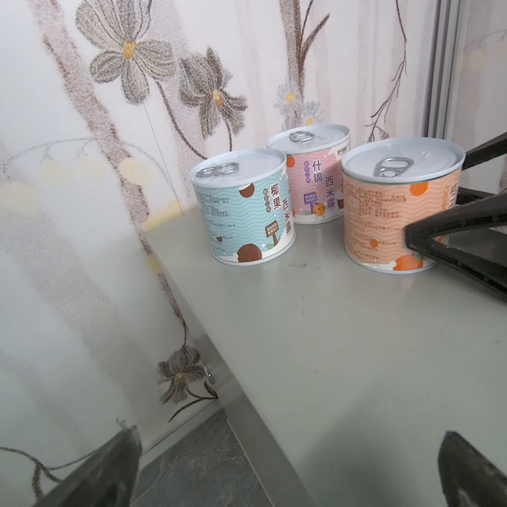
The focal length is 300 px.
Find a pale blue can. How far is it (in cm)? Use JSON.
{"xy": [239, 182], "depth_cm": 20.2}
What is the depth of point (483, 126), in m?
0.64
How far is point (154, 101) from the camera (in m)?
0.37
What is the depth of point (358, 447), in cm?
12.2
